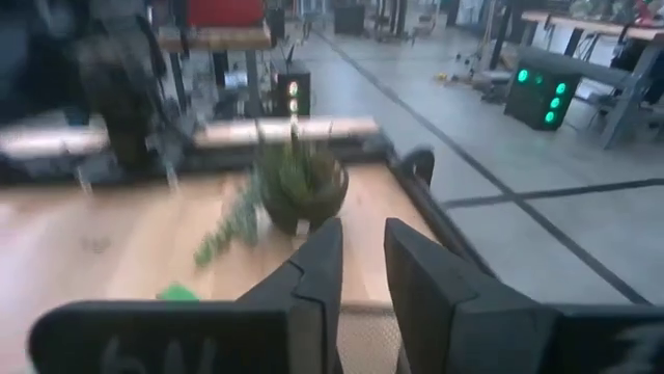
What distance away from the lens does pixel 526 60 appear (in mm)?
2793

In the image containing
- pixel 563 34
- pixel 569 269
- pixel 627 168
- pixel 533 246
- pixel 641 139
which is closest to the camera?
pixel 569 269

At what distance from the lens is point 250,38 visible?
1.53m

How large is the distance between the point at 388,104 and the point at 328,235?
3.15 meters

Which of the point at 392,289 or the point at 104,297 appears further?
the point at 104,297

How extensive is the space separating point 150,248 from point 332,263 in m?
0.33

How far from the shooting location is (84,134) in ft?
1.83

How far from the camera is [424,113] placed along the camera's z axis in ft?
9.64

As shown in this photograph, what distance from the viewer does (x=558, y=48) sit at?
2.88 m

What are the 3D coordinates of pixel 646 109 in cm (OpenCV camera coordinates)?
(223.8, -54.2, 237.3)

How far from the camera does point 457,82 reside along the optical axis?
380.3 centimetres

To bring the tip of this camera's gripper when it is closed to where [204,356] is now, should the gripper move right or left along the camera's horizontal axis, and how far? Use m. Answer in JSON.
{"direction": "left", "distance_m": 0.024}

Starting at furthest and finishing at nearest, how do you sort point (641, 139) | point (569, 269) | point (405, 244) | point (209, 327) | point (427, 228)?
point (641, 139), point (569, 269), point (427, 228), point (405, 244), point (209, 327)

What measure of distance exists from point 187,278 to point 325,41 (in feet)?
17.05

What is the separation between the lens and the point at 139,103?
16.52 inches

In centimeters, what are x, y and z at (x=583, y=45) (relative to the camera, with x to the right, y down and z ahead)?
(198.3, -110.1, 262.2)

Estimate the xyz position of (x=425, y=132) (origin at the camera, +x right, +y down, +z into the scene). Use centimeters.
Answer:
(73.2, -41.1, 257.8)

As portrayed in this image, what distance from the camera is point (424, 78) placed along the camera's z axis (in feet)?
12.78

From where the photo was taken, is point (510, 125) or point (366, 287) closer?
point (366, 287)

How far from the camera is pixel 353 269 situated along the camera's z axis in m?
0.34

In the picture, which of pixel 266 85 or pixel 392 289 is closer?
pixel 392 289

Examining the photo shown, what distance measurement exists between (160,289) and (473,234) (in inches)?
59.61

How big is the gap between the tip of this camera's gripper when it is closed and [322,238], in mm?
21

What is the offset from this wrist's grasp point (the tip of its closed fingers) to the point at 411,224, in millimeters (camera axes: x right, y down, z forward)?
(85, 26, 287)

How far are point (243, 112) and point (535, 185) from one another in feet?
6.68

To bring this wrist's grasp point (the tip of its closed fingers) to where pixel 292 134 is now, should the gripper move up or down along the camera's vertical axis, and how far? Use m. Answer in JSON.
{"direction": "up", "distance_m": 0.068}

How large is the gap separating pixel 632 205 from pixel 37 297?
94.57 inches
